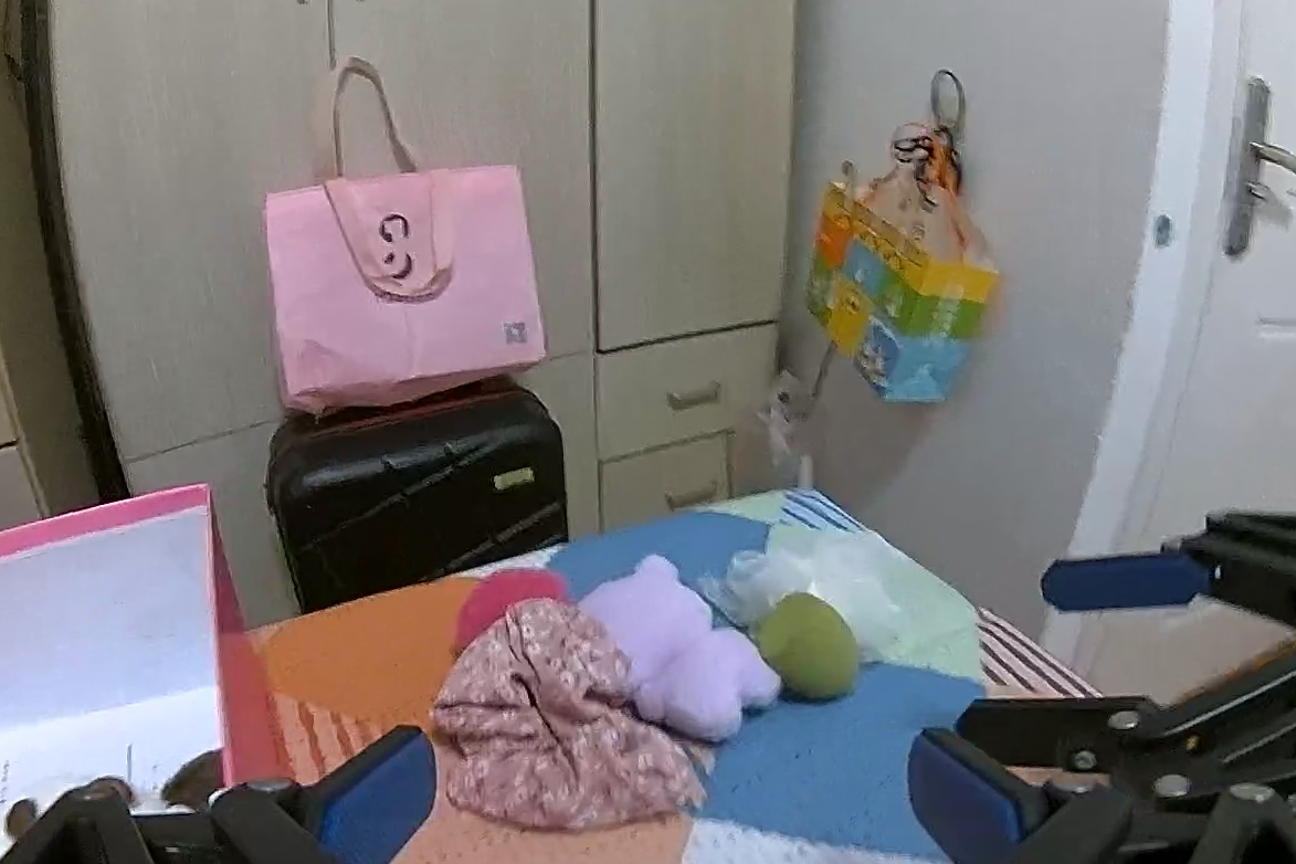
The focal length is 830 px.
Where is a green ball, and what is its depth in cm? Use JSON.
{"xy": [809, 645], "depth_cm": 35.7}
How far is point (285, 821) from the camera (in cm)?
8.5
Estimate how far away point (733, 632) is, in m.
0.379
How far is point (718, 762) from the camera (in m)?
0.346
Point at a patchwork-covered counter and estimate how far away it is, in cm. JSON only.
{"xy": [801, 859], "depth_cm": 30.3}
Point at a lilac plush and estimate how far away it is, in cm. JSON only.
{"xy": [685, 654], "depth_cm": 35.8}
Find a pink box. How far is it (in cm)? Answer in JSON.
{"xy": [22, 549], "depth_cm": 28.3}
